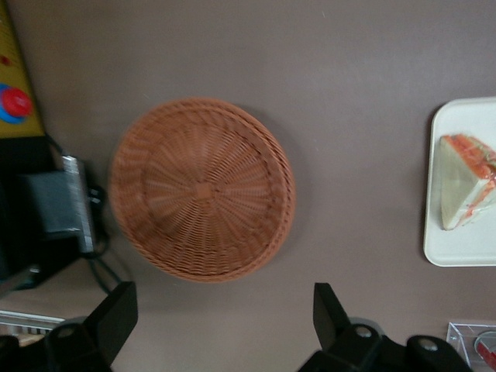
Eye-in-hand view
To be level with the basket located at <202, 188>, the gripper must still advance 34.8 centimeters.
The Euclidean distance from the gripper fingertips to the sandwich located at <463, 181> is 40.0 centimeters.
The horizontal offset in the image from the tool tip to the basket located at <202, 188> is 6.6 centimeters left.
